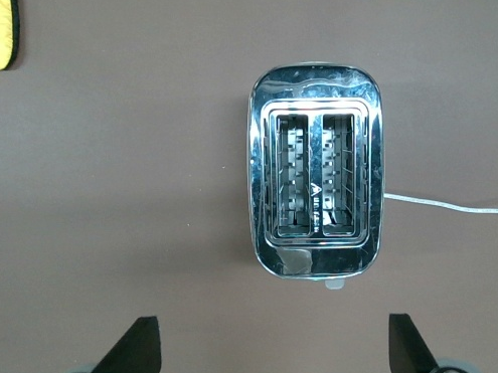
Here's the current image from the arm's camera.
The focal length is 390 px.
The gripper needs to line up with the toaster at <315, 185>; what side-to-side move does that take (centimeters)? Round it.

That's 3 cm right.

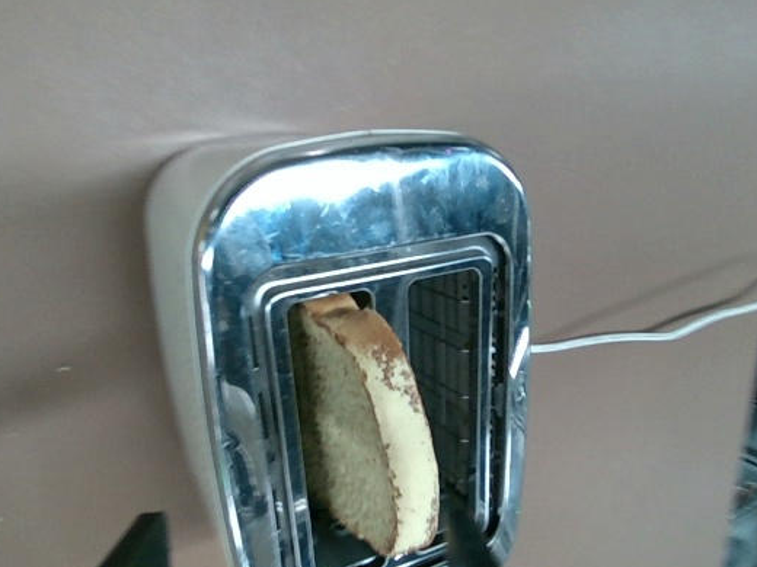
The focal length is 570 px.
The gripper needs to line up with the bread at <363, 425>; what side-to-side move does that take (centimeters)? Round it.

That's 2 cm right.

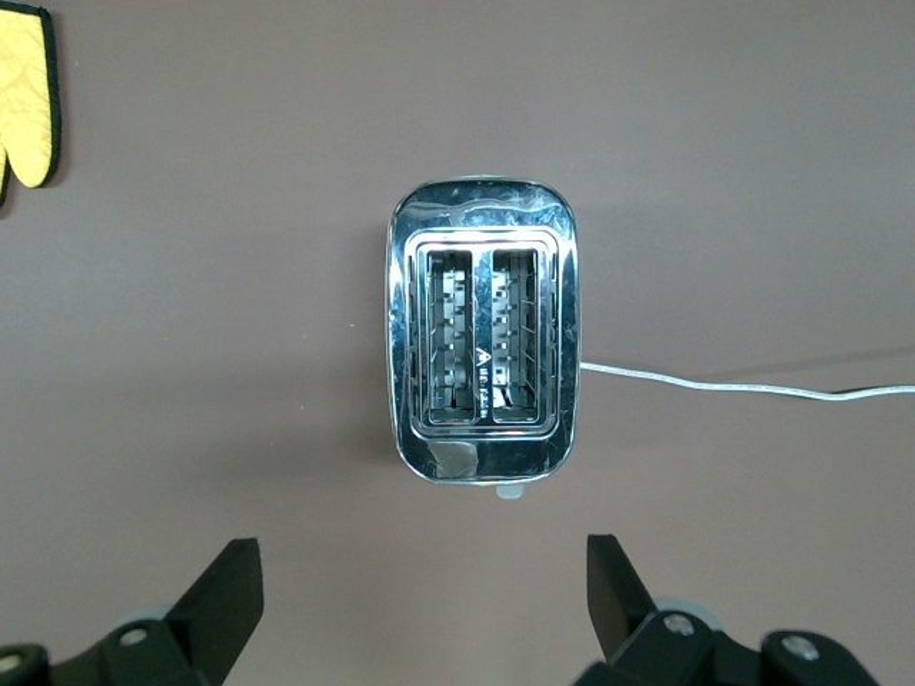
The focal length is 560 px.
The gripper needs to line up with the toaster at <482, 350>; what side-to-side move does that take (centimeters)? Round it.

That's 3 cm right.

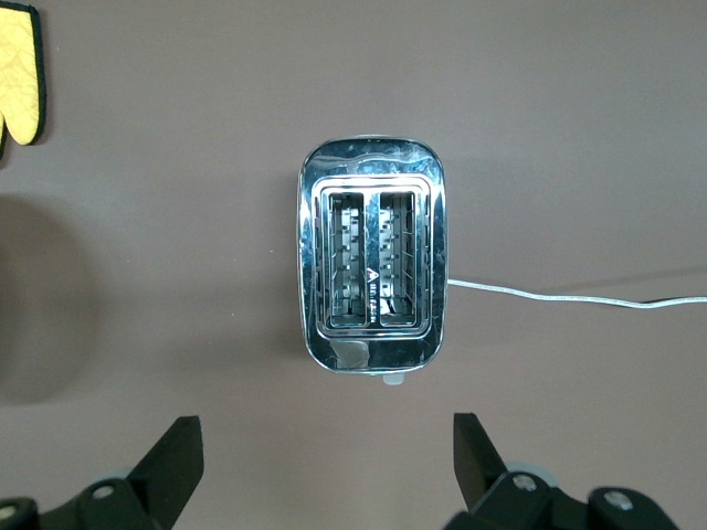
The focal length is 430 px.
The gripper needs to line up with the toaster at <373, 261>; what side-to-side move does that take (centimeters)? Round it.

That's 3 cm right.

